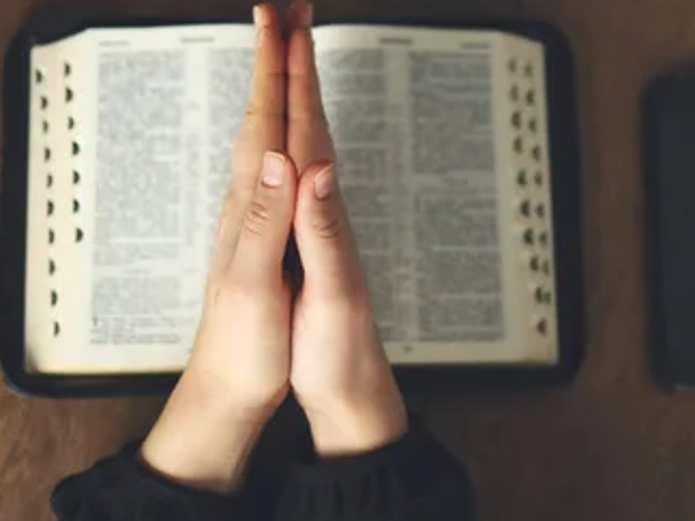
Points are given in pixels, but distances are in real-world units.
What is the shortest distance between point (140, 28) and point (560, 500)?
0.34 meters

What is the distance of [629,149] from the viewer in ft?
2.23

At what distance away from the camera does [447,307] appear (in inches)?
25.8

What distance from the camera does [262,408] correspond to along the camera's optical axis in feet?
2.05

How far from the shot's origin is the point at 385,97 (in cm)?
66

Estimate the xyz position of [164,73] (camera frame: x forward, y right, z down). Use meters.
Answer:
(0.65, -0.10, -0.10)

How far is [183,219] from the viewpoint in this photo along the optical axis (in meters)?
0.65

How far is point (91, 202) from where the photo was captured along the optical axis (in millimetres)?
648

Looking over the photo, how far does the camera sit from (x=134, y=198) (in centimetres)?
65

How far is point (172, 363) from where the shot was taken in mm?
647

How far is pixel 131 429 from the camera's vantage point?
0.65 meters

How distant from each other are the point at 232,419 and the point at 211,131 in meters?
0.15

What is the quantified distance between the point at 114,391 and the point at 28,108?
16 cm

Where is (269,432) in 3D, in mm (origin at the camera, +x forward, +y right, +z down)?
(661, -42, 92)

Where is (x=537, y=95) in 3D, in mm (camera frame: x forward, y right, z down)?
(671, 104, -90)

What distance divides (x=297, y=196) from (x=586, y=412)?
0.20m

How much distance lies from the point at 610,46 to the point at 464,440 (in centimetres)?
23

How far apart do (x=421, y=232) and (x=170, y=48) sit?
168 millimetres
